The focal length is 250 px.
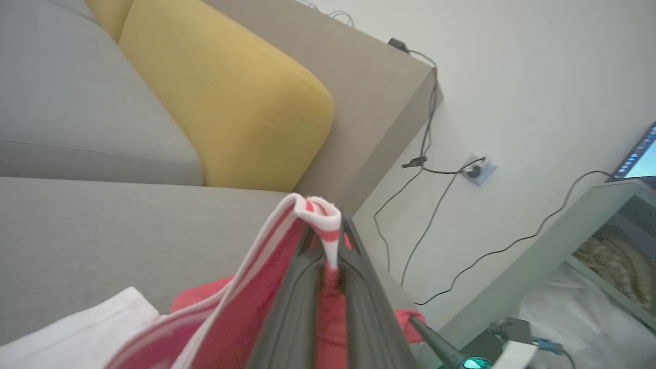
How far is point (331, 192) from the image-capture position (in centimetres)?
80.4

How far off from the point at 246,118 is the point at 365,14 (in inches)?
33.29

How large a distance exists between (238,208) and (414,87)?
23.24 inches

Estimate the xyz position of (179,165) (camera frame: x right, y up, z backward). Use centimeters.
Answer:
(-35.0, 2.6, -59.4)

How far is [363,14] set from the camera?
1119 mm

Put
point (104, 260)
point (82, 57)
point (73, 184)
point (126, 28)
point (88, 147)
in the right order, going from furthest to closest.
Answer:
point (126, 28) → point (82, 57) → point (88, 147) → point (73, 184) → point (104, 260)

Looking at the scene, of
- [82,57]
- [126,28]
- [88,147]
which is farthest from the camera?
[126,28]

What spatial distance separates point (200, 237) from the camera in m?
0.366

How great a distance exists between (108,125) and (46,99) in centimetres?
9.9

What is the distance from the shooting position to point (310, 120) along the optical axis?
0.707 metres

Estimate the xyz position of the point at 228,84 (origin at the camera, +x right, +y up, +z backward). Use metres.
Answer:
(-0.261, 0.245, -0.664)

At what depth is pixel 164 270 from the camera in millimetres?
288

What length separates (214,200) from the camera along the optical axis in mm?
471

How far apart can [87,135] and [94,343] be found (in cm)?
40.3

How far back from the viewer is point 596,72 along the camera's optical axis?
684 mm

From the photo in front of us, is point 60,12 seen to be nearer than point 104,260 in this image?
No

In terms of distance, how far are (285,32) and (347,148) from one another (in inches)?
23.26

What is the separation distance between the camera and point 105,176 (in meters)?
0.460

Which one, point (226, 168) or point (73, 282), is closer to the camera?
point (73, 282)

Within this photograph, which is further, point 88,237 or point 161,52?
point 161,52

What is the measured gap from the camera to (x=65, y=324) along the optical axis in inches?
7.64

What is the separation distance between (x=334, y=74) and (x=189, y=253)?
29.19 inches

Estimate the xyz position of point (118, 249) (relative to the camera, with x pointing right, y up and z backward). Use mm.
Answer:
(-236, -83, -276)
